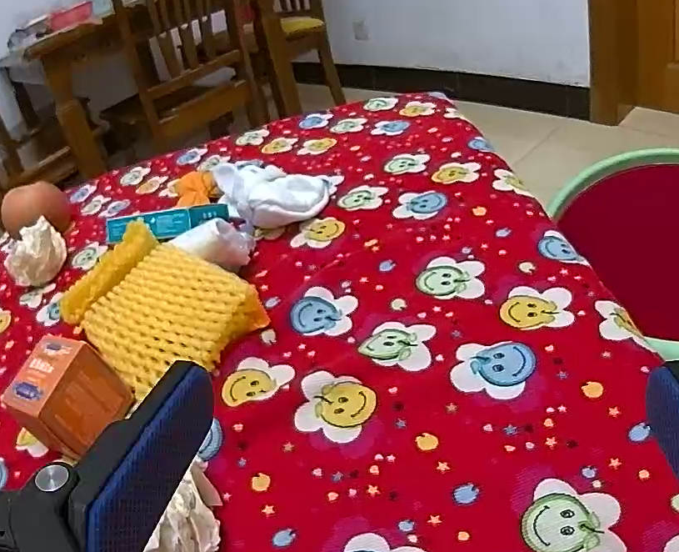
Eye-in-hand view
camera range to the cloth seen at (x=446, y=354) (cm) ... 24.2
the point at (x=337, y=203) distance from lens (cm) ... 38.6
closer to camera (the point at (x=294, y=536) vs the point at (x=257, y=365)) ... point at (x=294, y=536)
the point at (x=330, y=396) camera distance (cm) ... 24.0
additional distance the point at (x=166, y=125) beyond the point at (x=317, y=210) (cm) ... 93.8
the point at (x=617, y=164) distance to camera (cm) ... 38.6
